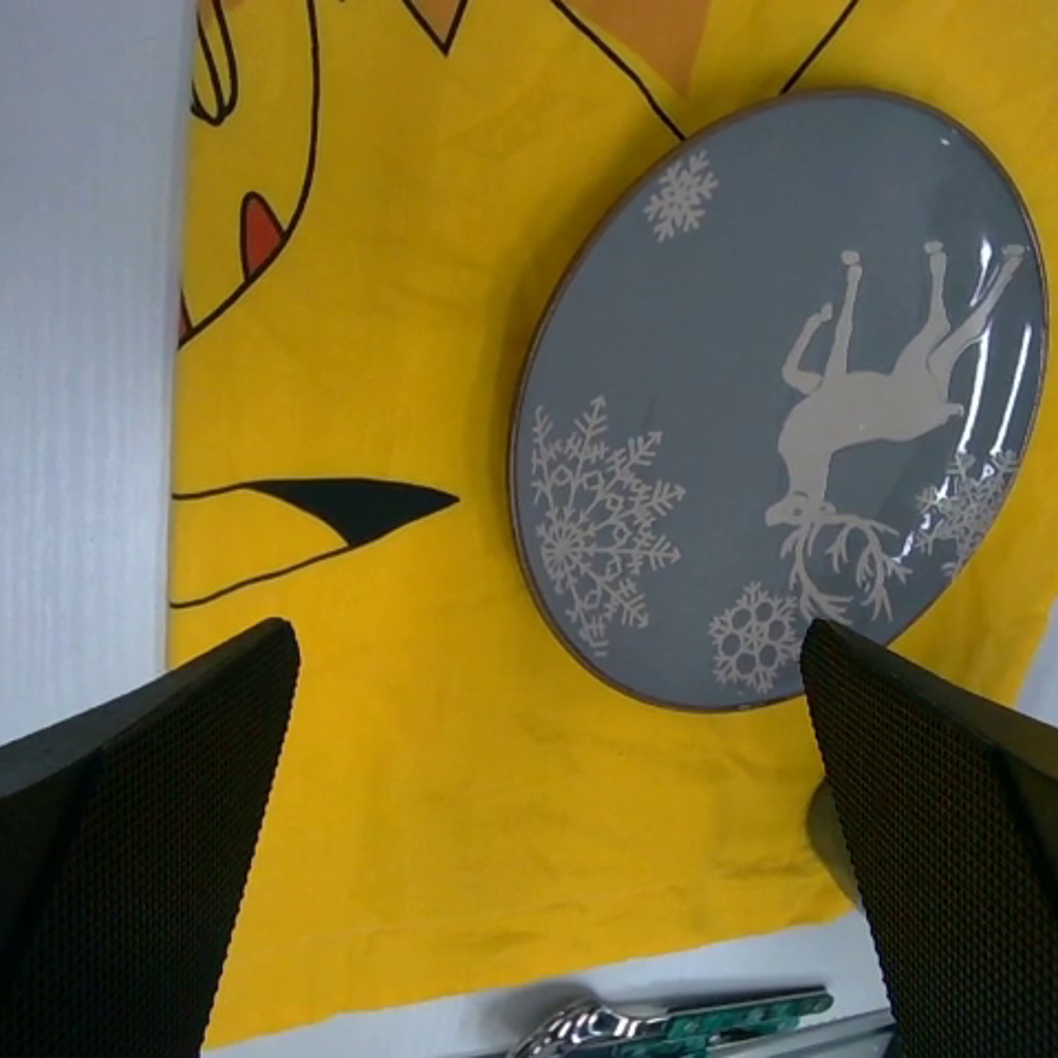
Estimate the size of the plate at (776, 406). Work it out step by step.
Physical size ≈ 21.0 cm
Edges: (631, 694), (924, 106)
Apparent size = √((924 - 631)² + (694 - 106)²) = 657 px
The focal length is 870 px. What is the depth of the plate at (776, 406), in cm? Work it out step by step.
Distance = focal length · physical size / apparent size = 870 · 21.0 / 657 = 27.8 cm
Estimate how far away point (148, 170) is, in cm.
20.4
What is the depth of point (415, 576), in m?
0.272
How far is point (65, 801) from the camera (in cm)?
8.0
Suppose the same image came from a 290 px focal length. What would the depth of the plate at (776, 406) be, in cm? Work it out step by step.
Distance = focal length · physical size / apparent size = 290 · 21.0 / 657 = 9.3 cm
